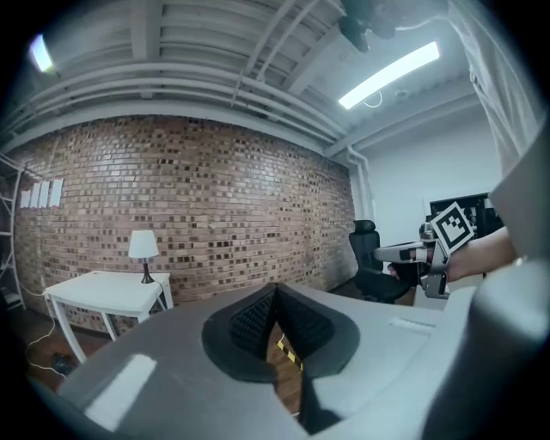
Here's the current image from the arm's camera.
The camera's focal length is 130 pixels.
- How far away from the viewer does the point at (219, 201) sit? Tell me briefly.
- Measured from the camera, the point at (219, 201) is 119.9 centimetres away.
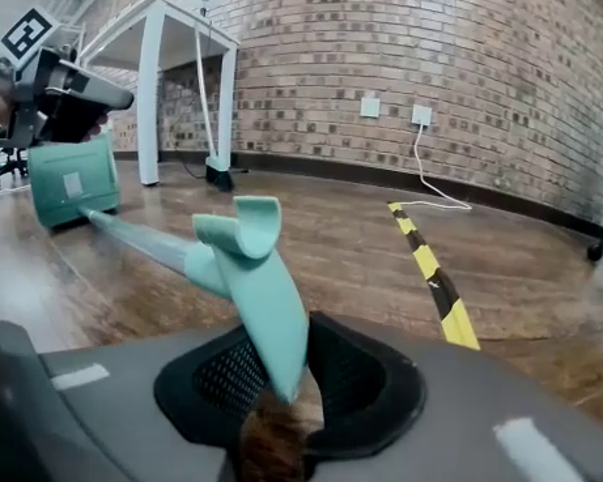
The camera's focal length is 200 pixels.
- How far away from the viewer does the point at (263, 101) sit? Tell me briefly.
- Measured from the camera, the point at (263, 101) is 91.8 centimetres away.
